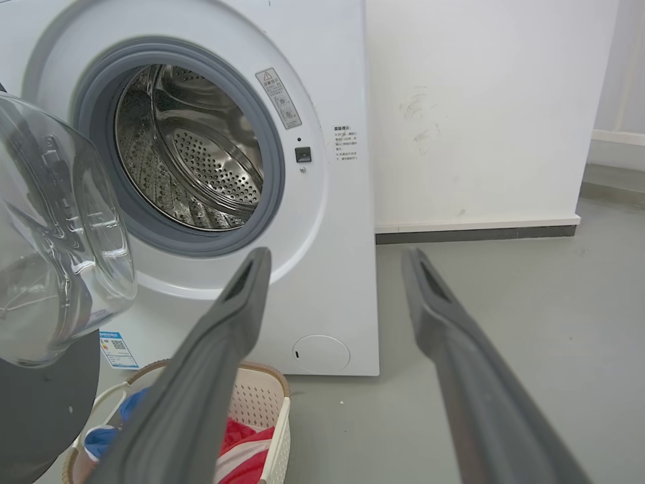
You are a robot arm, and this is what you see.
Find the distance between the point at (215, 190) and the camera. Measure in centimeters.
94 cm
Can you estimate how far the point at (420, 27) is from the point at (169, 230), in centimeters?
81 cm
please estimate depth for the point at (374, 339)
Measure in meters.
0.63 m
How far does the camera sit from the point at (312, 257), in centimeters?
55 cm
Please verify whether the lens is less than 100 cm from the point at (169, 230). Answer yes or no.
Yes
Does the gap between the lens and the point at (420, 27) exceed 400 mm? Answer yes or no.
Yes
